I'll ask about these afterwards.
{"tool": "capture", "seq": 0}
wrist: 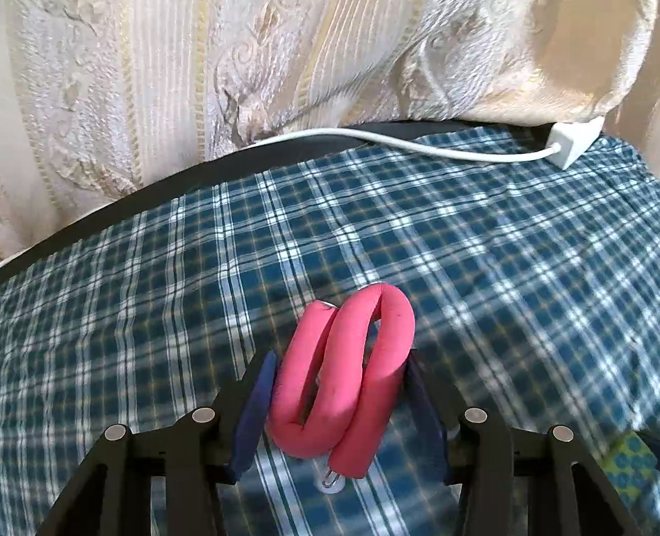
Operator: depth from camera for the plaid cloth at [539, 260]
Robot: Around 17.6 cm.
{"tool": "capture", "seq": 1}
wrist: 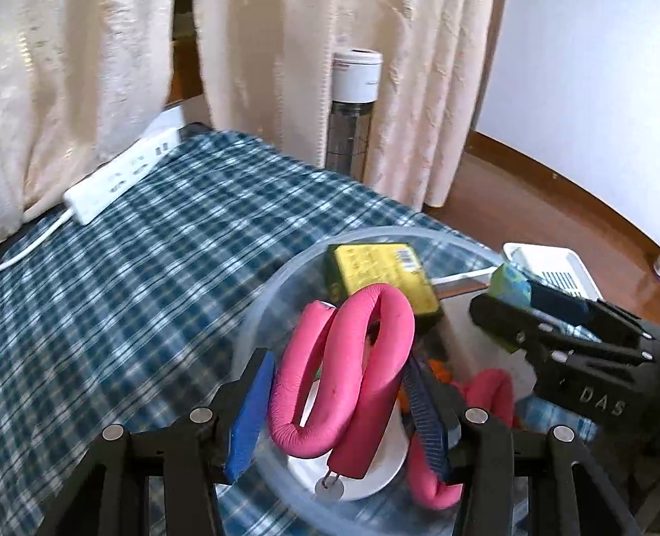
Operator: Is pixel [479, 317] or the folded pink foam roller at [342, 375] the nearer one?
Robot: It's the folded pink foam roller at [342, 375].
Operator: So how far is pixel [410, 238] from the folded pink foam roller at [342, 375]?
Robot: Around 16.0 cm, point to point.
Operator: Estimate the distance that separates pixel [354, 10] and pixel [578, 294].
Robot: About 78.0 cm apart.
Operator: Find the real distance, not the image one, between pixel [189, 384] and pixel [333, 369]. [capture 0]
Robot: Roughly 8.5 cm.
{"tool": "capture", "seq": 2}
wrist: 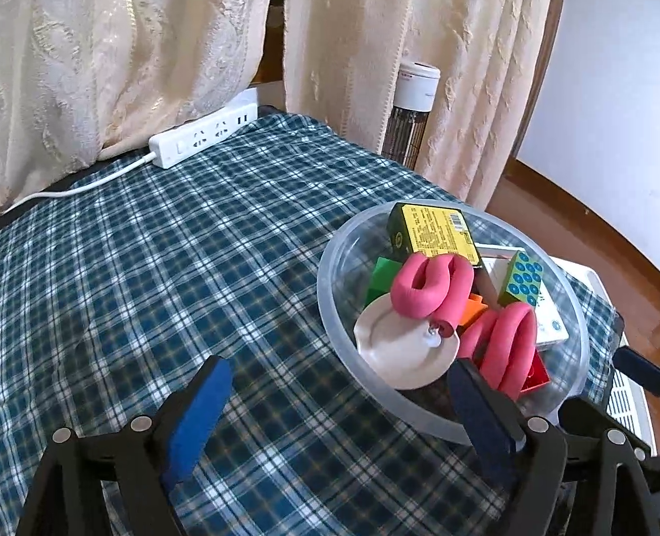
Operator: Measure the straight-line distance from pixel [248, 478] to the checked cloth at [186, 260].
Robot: I get 18.1 cm.
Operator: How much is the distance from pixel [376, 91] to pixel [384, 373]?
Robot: 50.6 cm or so.
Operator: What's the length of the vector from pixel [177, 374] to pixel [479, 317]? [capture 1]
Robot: Around 19.1 cm.
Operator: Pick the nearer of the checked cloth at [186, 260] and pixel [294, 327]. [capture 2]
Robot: Pixel [294, 327] is in front.
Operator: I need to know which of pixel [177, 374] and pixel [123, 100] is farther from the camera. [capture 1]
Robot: It's pixel [123, 100].
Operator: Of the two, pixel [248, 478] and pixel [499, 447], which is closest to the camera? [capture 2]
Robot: Pixel [499, 447].
